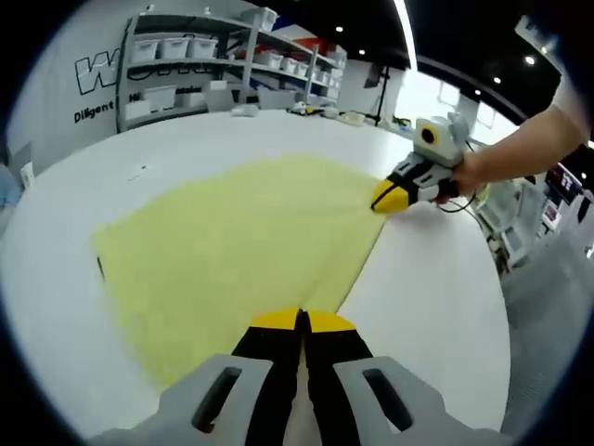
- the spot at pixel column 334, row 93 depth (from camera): 4.18 m
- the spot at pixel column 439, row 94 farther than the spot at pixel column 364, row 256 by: 3.34 m
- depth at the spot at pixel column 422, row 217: 0.27 m
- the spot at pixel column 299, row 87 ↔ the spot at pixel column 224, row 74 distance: 1.82 m
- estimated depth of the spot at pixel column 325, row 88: 3.95 m
